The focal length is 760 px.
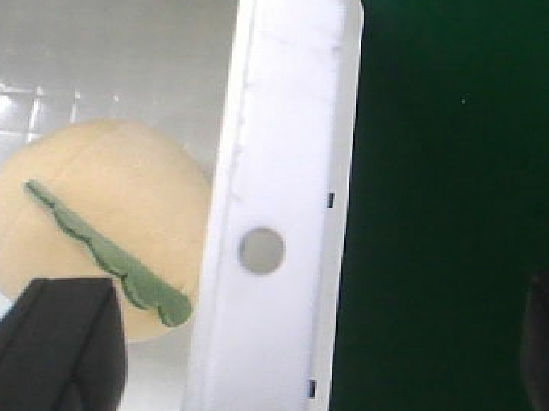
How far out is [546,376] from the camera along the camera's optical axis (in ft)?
0.356

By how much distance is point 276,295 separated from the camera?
0.343ft

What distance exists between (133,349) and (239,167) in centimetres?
23.7

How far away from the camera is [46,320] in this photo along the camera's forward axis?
104mm

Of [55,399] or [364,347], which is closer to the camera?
[55,399]

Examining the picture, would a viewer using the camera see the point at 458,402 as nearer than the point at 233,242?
No

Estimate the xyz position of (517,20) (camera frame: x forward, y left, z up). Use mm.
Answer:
(331, -110, 83)

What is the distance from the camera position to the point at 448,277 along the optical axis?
32.6 cm

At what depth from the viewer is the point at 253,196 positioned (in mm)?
107

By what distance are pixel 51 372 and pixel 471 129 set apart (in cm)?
26.7

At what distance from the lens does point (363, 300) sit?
0.328 metres

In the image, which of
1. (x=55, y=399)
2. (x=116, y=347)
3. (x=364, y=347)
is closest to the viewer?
(x=55, y=399)

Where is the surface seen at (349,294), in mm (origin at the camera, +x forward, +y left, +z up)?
(329, -32, -38)

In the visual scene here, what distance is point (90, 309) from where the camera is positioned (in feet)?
0.348

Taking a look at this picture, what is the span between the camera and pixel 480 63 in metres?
0.333

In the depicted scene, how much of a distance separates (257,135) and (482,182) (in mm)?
238

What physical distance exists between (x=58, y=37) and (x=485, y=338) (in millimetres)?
231
